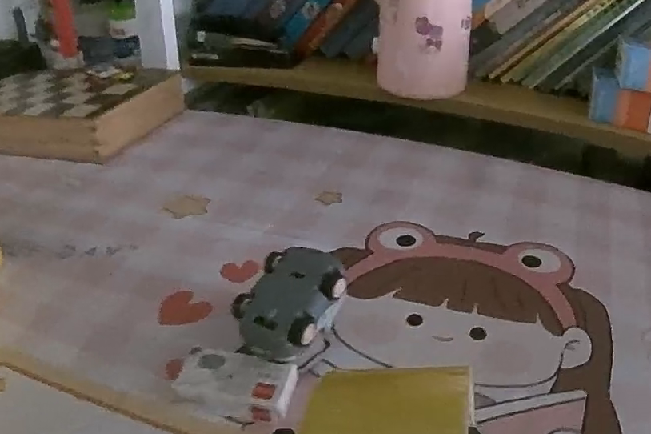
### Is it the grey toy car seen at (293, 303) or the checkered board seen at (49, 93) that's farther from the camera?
The checkered board

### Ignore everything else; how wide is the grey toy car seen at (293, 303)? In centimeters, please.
4.1 centimeters

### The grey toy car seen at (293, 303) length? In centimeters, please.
6.2 centimeters

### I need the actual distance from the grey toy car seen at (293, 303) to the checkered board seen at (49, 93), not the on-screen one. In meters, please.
0.456 meters

